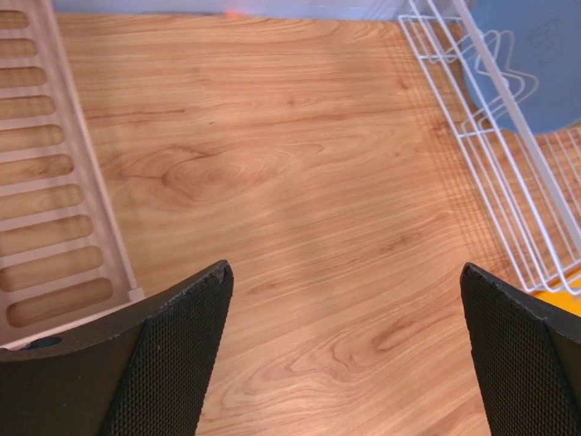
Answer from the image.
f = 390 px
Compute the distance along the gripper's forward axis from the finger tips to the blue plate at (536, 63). Around 0.343 m
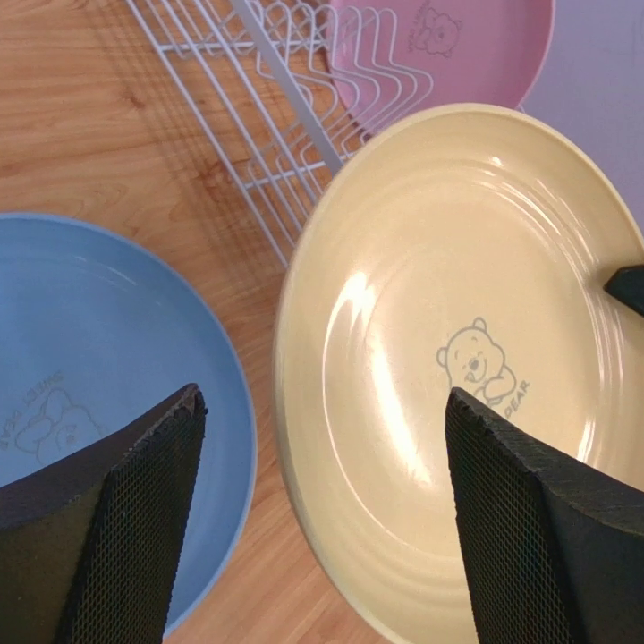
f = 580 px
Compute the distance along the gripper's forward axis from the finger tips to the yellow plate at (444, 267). Around 0.082 m
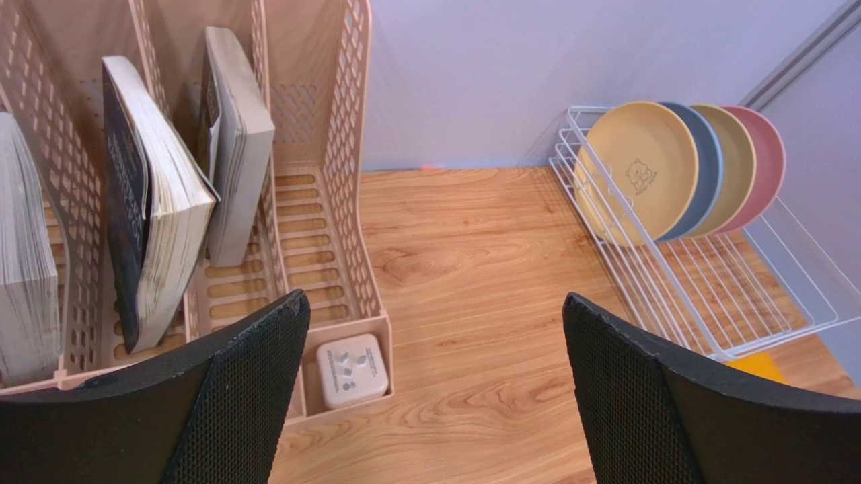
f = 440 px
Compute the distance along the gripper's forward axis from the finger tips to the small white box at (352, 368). Around 0.086 m
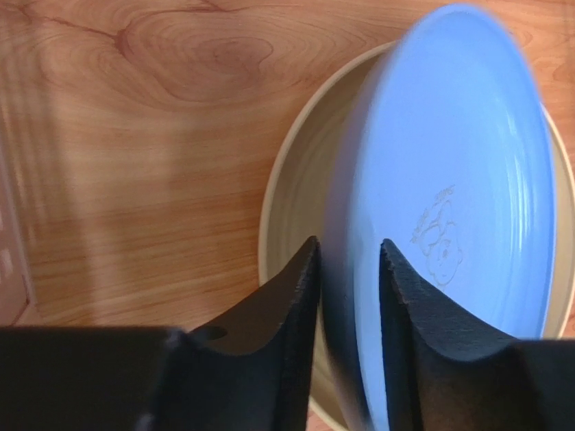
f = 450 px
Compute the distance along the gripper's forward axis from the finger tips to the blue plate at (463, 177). Around 0.060 m
